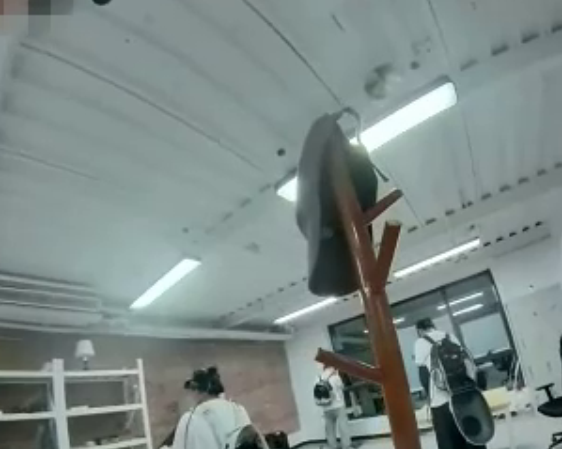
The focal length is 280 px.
Next: depth of the point at column 478, row 254 minus depth of the point at column 91, row 303. (in m) 1.58
Can you tell how far the point at column 164, row 434 is from the camera? (in m) 3.13
The point at column 269, row 357 and the point at column 196, row 64: which of them is farther from the lens? point at column 269, row 357
Please give distance of the point at column 290, row 153 from the point at column 164, row 434. (in m) 3.99
Camera-to-point at column 290, row 153 range? (in m) 2.14
